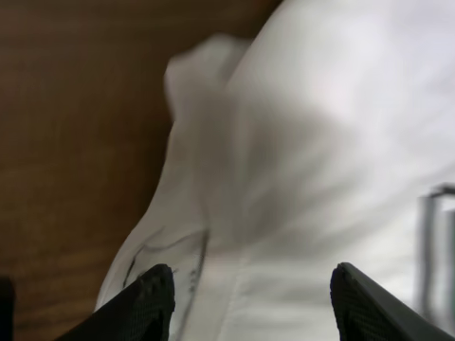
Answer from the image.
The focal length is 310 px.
In gripper-forward terms, how far away is the white cloth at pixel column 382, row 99 from the tips?
Answer: The white cloth: 3.7 in.
How much lateral travel brings the tool tip in line with the white cloth?
Answer: Maybe 2.8 in right.
